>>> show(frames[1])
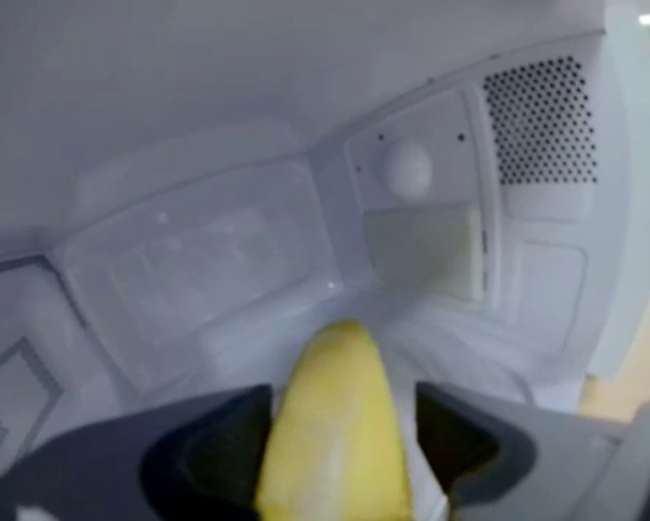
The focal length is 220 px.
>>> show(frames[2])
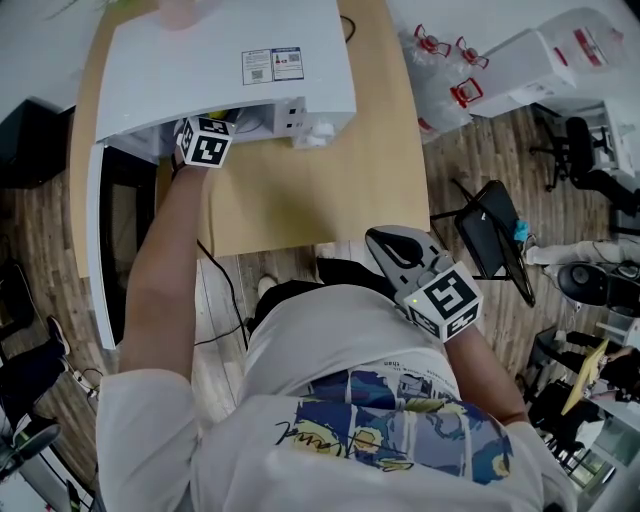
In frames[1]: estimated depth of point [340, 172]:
20.5 cm
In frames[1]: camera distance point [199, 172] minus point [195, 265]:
-3.0 cm
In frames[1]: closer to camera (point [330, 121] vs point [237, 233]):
Point [330, 121]
